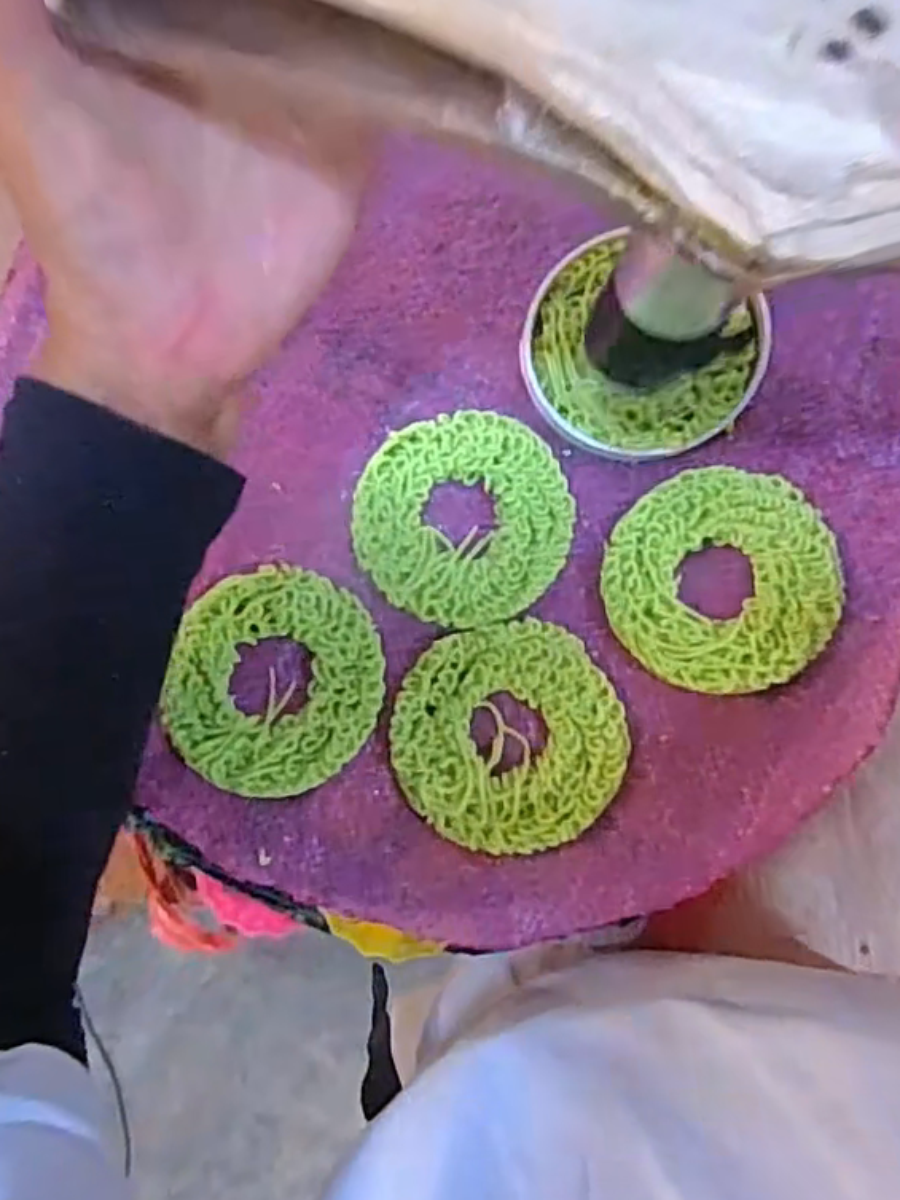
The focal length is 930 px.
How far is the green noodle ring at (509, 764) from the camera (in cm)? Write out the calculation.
Edge pixels: (387, 737), (630, 736)
Real size ~ 8.5 cm
Size in the image = sqrt((630 - 387)**2 + (737 - 736)**2) = 243 px
Depth = focal length * real size / size in the image = 930 * 8.5 / 243 = 32.5 cm
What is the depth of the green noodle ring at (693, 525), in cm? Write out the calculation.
Edge pixels: (599, 580), (844, 580)
Real size ~ 8.6 cm
Size in the image = 844 - 599 = 245 px
Depth = focal length * real size / size in the image = 930 * 8.6 / 245 = 32.6 cm
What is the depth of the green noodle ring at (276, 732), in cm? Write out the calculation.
Edge pixels: (272, 564), (272, 800)
Real size ~ 8.4 cm
Size in the image = 800 - 564 = 236 px
Depth = focal length * real size / size in the image = 930 * 8.4 / 236 = 33.1 cm
